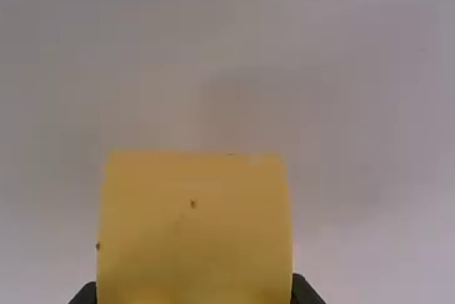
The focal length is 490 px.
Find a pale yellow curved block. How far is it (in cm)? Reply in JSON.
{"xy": [195, 245], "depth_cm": 8.0}
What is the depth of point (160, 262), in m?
0.079
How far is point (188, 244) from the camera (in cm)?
8.0
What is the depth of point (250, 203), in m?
0.083
